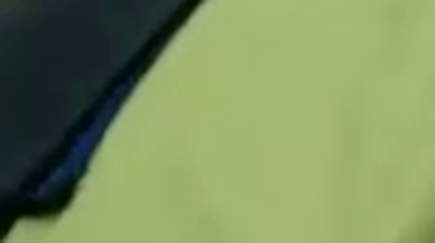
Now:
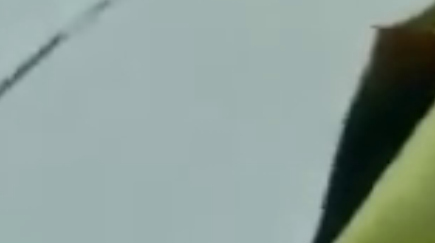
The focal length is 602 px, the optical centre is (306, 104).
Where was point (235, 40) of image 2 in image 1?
out of view
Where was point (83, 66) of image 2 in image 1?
out of view
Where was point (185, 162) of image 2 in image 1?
out of view
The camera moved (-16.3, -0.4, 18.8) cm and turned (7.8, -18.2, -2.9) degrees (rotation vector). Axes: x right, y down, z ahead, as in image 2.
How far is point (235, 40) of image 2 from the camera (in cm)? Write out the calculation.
Match in image 1: out of view, so can't triangulate
Depth by eye ≈ 24.7 cm
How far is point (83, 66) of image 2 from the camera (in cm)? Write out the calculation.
Match in image 1: out of view, so can't triangulate
Depth by eye ≈ 26.3 cm
